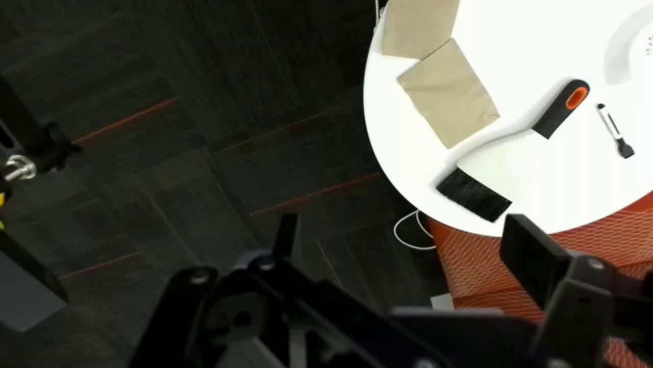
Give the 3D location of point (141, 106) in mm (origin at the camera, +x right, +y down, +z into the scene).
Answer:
(-725, -305, 1441)

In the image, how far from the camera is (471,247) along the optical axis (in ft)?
3.676

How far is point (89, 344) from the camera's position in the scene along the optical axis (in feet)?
7.235

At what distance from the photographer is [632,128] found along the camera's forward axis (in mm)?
649

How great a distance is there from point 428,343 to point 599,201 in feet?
2.662

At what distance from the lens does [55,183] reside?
5.418 ft

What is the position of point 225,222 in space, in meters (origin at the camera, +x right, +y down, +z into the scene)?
(-0.469, 0.165, 1.690)

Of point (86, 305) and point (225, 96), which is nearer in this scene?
point (225, 96)

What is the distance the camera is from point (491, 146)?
651 millimetres

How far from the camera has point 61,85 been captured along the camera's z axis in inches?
55.96

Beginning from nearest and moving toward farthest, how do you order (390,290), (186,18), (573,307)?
(573,307) → (186,18) → (390,290)

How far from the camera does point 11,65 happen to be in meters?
1.395

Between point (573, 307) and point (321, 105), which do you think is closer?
point (573, 307)

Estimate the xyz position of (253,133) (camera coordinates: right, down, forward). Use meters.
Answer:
(-0.296, -0.204, 1.461)

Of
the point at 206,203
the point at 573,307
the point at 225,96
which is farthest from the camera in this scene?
the point at 206,203

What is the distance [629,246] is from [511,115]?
744 millimetres

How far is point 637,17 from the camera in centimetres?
56.0

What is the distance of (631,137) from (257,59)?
1087 mm

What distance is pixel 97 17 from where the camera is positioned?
1289 mm

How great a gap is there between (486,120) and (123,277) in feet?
6.299

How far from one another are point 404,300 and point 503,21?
1517 millimetres

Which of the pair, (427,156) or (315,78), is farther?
(315,78)

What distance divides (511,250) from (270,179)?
1443 millimetres
